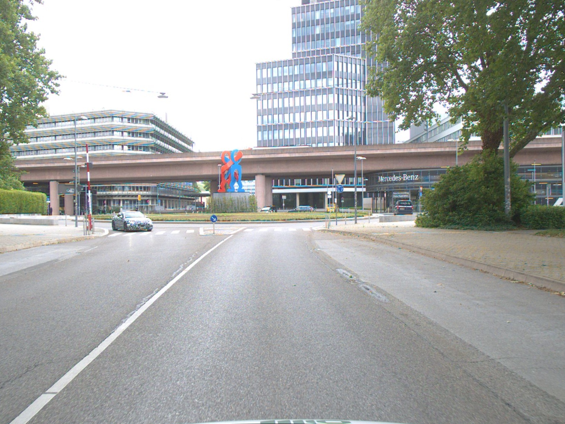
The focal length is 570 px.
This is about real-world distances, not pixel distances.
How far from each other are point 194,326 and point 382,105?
31391mm

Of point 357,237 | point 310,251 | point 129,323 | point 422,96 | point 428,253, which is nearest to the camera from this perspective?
point 129,323

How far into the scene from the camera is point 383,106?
36.8m

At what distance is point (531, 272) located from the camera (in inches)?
454

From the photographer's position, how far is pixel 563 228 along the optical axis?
86.7ft

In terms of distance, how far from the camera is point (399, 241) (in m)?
22.3

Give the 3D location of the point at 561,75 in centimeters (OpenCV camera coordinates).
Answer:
(1206, -562, 2478)

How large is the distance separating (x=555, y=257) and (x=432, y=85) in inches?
1046

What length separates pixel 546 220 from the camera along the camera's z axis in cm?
3001

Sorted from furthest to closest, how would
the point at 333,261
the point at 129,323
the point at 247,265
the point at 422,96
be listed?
the point at 422,96 → the point at 333,261 → the point at 247,265 → the point at 129,323

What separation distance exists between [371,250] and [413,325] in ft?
41.8

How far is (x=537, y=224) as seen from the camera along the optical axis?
30076mm

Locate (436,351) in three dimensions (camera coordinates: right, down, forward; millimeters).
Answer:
(1710, 1472, 6349)

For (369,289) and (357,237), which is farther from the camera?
(357,237)

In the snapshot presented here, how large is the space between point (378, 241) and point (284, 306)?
16.6 metres

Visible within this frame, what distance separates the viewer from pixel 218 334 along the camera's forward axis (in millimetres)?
7082

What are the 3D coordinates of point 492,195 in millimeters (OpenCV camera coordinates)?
(11532, -849, 31451)

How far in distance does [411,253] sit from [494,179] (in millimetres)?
15534

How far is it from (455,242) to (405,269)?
23.0ft

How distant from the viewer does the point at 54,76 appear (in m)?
34.5

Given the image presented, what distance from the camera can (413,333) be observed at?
7.29 meters

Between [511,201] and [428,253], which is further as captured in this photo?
[511,201]
